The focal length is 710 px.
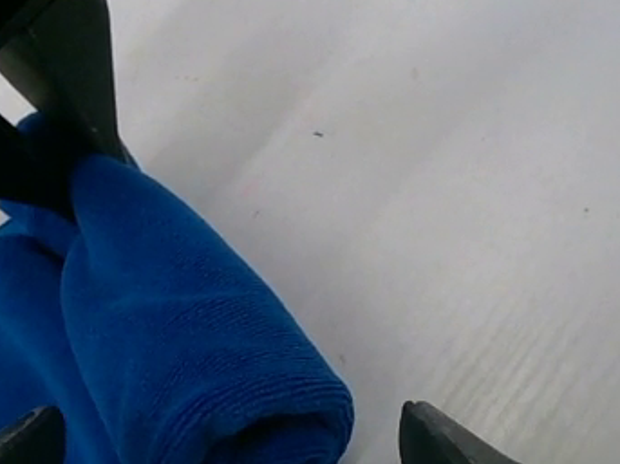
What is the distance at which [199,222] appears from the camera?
0.182m

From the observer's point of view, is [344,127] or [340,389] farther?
[344,127]

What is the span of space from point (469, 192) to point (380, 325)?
56 mm

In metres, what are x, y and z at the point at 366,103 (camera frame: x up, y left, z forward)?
(0.048, -0.021, 0.277)

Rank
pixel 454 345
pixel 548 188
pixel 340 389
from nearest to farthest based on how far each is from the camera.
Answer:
1. pixel 340 389
2. pixel 454 345
3. pixel 548 188

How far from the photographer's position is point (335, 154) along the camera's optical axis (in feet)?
0.872

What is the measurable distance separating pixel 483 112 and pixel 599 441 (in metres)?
0.124

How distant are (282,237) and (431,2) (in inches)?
4.88

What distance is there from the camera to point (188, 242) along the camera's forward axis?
173 mm

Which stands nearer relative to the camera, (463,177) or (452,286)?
(452,286)

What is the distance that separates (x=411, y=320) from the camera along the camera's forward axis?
0.710 feet

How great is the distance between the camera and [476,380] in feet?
0.655

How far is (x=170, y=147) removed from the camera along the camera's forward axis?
293 mm

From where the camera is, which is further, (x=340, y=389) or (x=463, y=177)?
(x=463, y=177)

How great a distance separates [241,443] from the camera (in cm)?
14.9

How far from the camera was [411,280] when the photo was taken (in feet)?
0.737

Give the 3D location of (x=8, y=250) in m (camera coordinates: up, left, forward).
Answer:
(-0.006, 0.100, 0.229)

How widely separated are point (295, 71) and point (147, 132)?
6.8 centimetres

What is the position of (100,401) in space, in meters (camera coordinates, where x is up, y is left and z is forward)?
(-0.039, 0.049, 0.159)

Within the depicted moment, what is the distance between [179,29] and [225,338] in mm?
227

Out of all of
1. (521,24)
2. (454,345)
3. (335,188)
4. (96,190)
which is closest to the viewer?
(96,190)

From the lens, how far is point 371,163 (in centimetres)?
25.8

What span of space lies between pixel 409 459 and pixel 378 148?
0.464 feet
